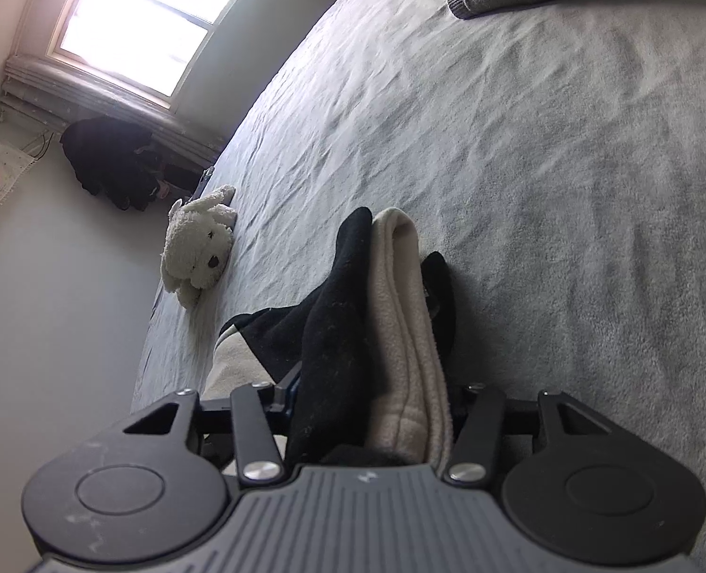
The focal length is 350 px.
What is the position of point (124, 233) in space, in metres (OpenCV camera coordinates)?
(-1.646, -0.379, 2.121)

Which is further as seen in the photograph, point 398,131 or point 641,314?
point 398,131

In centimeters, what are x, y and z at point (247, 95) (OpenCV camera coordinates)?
(-76.9, -136.7, 218.5)

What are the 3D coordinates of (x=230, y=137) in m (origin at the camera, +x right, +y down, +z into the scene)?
(-0.936, -1.130, 2.385)

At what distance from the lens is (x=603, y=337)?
10.1 cm

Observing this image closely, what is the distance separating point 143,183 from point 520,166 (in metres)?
2.63

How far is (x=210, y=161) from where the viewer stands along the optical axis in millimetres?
2394

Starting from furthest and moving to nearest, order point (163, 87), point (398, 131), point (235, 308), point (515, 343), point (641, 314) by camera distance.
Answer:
point (163, 87)
point (235, 308)
point (398, 131)
point (515, 343)
point (641, 314)

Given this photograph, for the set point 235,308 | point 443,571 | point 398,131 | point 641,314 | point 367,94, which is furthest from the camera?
point 235,308

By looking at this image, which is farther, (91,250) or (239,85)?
(239,85)

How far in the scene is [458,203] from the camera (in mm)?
185

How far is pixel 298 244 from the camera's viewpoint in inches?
13.48

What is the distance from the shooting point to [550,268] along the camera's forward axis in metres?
0.13

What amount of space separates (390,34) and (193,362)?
1.868ft

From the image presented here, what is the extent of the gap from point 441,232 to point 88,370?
209.4cm

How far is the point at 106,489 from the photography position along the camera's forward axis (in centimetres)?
4.2

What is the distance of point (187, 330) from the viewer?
62.0cm

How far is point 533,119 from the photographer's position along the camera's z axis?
0.520ft

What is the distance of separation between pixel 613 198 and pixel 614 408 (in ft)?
0.27

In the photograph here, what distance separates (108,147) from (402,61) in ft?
8.36

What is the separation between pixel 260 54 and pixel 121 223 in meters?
1.55

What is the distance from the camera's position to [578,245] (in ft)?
0.39

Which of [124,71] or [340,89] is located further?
[124,71]
